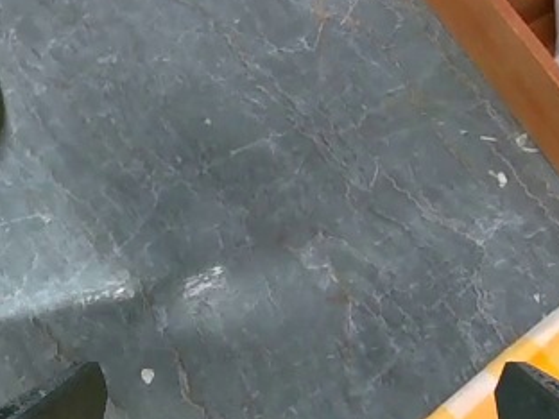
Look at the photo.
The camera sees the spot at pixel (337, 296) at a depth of 34.2 centimeters.
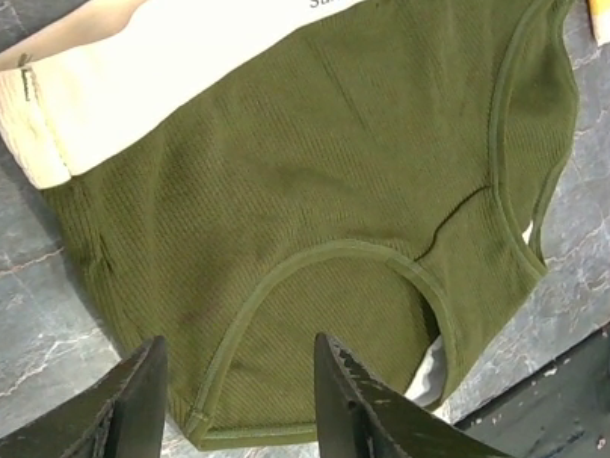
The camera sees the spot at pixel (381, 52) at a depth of 26.8 centimeters.
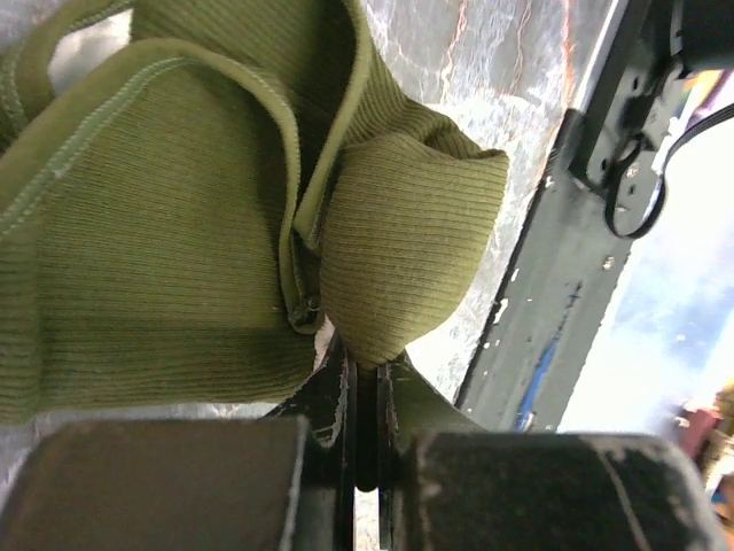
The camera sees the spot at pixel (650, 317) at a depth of 34.2 centimeters.
